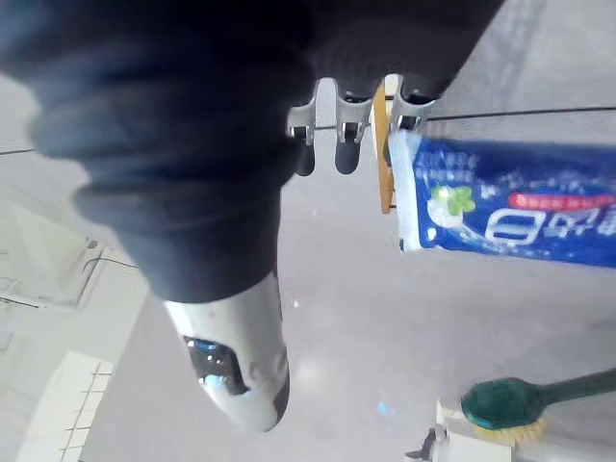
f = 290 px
In this picture, how far from the camera is the spot at pixel [423, 94]? (Unit: centimetres) Round it. Just the number.
13
Estimate depth: the spot at pixel [332, 72]. (Unit: centimetres) Round it. Just the number.
9
Does the spot at pixel [237, 187] or the spot at pixel [274, 264] sit farther from the camera?
spot at pixel [274, 264]
Distance from camera: which is greater, the spot at pixel [397, 125] or the spot at pixel [400, 16]?
spot at pixel [397, 125]
distance camera the spot at pixel [397, 15]
(Unit: centimetres) Round it. Just the number.
6
